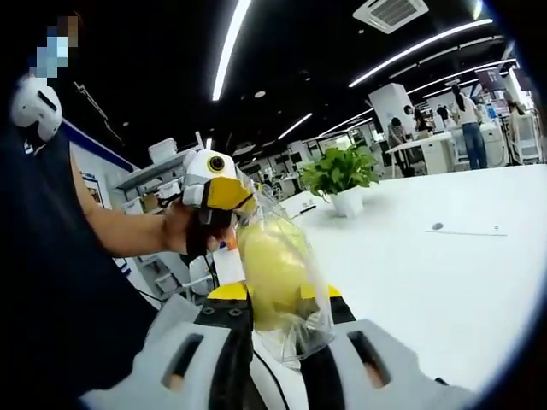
For this image, determine the depth of the spot at (381, 168).
A: 4.29m
B: 2.79m
A

How far away does the spot at (290, 213) sit from the point where this was shot?
A: 0.80m
B: 2.08m
C: 1.29m
D: 0.50m
C

Depth to the spot at (305, 153), please.
A: 26.96m
B: 5.59m
C: 12.27m
B

